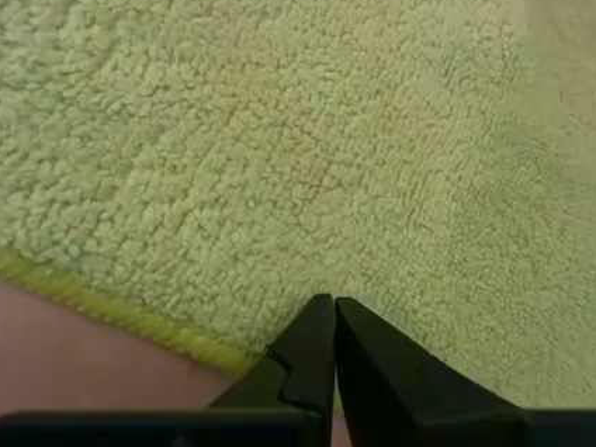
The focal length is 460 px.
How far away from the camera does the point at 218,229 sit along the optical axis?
0.089 metres

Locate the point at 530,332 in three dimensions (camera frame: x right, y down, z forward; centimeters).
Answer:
(6.9, 3.2, 13.5)

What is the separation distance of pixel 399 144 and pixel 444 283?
3.8cm

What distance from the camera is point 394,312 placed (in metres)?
0.111

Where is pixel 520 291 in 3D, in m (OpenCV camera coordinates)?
(0.064, 0.020, 0.131)

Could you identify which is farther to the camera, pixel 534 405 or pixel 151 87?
pixel 534 405

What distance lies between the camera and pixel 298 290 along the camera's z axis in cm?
9.8

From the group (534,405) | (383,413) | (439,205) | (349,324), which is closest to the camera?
(383,413)

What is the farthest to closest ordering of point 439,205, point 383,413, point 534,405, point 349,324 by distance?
point 534,405 → point 439,205 → point 349,324 → point 383,413

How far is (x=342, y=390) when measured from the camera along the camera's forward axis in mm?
92

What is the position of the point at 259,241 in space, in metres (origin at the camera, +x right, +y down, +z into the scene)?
(-0.008, 0.004, 0.093)

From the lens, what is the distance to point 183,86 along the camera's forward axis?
86 mm

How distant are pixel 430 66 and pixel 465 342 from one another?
73 mm

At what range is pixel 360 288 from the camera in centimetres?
10.6

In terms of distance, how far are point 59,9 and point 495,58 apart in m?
0.105

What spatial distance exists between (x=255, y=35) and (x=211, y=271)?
0.158ft

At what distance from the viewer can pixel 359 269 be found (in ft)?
0.345

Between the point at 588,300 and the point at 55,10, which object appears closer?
the point at 55,10

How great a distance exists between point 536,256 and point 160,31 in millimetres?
117

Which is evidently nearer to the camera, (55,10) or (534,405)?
(55,10)

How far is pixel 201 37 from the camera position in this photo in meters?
0.087

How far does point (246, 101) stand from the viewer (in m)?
0.092
